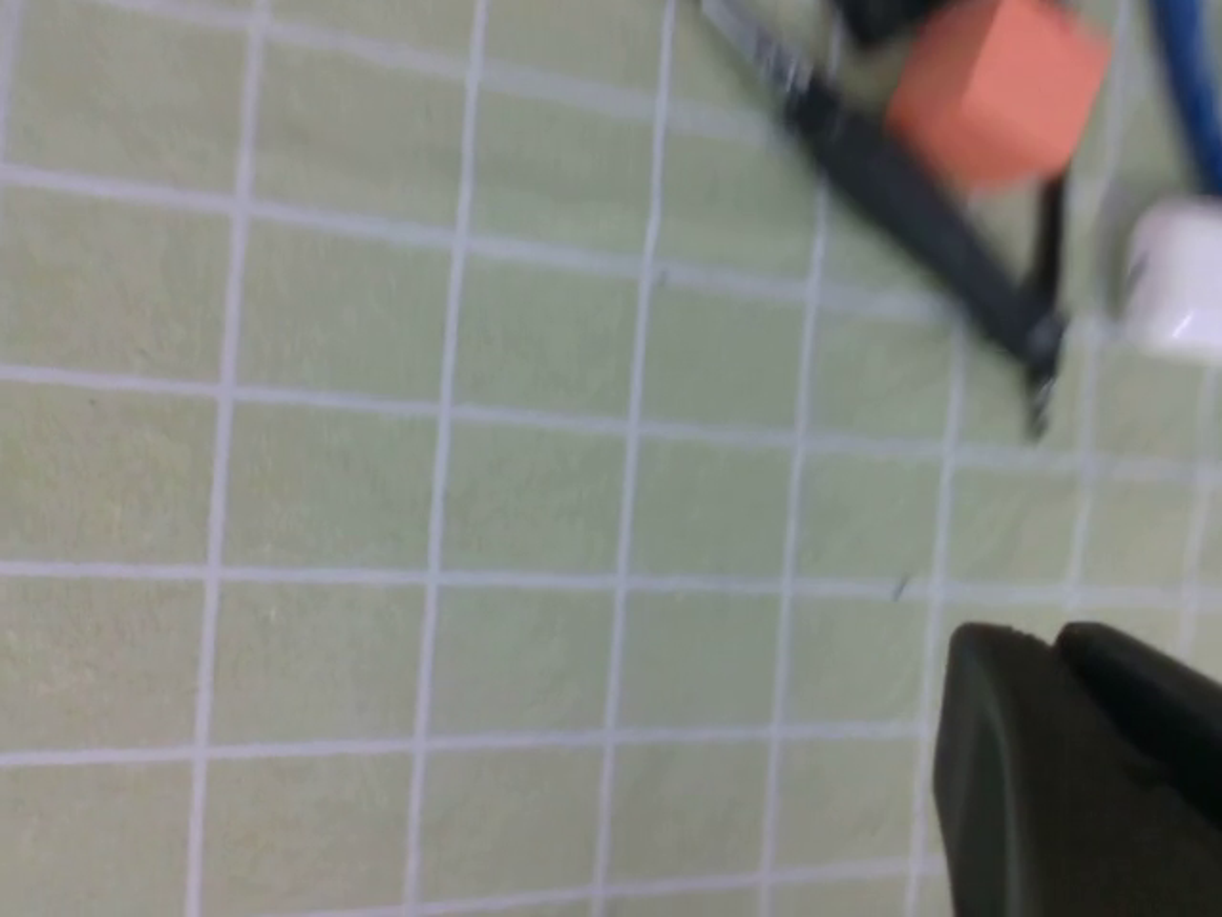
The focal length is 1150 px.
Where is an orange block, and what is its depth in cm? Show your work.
Pixel: (1003, 75)
Edges: (909, 55), (1085, 124)
Span in pixels = √((1085 - 909)² + (124 - 55)²) = 189 px
True span ≈ 4.7 cm
Distance = focal length × true span / span in pixels = 1150 × 4.7 / 189 = 28.6 cm
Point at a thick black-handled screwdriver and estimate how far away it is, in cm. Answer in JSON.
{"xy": [871, 170], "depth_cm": 28.8}
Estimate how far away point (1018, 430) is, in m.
0.328
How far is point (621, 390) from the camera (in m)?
0.292
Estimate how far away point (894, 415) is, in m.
0.314
